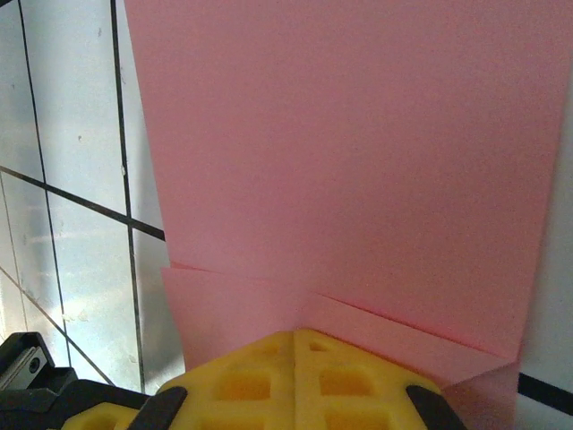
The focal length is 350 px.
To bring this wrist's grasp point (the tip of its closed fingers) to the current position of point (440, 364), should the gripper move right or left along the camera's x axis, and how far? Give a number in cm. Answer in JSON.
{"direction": "right", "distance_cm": 2.9}

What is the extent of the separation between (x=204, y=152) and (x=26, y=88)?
0.527 feet

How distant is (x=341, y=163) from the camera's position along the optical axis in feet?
0.25

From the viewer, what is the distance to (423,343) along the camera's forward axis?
0.235ft

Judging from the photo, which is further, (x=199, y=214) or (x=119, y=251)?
(x=119, y=251)

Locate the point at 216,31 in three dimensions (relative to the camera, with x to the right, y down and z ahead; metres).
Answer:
(-0.019, -0.050, 0.093)

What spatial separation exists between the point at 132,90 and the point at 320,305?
10.0 centimetres

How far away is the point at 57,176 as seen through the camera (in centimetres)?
18.9

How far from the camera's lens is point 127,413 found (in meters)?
0.12

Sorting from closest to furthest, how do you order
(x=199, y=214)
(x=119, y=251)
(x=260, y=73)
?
(x=260, y=73)
(x=199, y=214)
(x=119, y=251)

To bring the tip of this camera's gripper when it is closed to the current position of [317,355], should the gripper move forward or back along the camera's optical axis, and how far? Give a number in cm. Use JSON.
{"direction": "back", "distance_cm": 1.8}

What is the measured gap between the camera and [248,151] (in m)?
0.09

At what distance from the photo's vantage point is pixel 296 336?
0.278 ft

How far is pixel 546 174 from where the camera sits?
54 mm

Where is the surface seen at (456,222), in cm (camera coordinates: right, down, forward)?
(3.1, 0.1, 6.4)

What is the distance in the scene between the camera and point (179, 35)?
10.3 cm

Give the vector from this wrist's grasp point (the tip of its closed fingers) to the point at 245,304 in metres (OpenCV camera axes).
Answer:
(-0.014, -0.009, 0.013)

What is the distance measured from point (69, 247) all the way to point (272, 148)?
6.48 inches

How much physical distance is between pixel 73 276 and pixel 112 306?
48mm

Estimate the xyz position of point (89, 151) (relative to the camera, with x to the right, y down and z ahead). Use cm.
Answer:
(-8.8, -3.0, 15.7)

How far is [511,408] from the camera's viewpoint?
6.3 cm

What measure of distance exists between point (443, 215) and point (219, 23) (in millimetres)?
74

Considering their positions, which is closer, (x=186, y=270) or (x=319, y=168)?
(x=319, y=168)

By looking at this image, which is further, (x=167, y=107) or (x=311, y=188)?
(x=167, y=107)

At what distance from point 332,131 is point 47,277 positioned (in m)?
0.24

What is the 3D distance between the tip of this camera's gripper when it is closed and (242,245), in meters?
0.03

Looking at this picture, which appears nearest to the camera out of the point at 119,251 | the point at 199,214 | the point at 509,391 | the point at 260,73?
the point at 509,391
